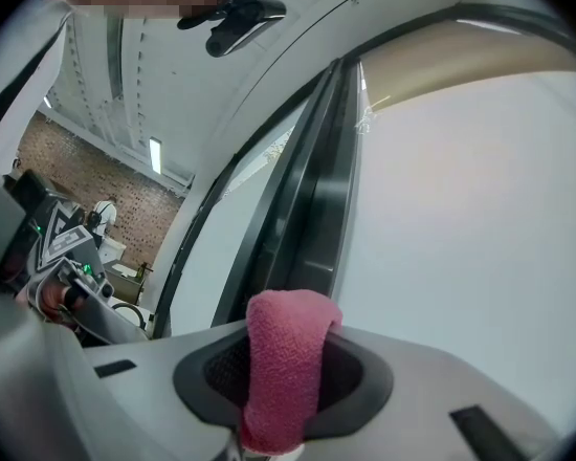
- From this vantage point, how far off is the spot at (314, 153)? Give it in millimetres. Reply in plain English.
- From the lens, the spot at (314, 153) is about 304 mm away.
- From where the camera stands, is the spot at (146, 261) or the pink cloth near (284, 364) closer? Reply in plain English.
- In the comparison between the spot at (146, 261) and the pink cloth near (284, 364), the closer to the camera is the pink cloth near (284, 364).
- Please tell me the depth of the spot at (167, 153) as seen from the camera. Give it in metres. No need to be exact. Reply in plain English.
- Looking through the camera, the spot at (167, 153) is about 2.44 m away.
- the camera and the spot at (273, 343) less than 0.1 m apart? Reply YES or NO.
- YES
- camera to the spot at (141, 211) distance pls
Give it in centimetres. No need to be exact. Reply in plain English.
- The spot at (141, 211) sits 265 cm from the camera.
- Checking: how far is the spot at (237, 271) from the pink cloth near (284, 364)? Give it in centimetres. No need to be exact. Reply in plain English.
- The direct distance between the spot at (237, 271) and the pink cloth near (284, 364) works out to 20 cm.
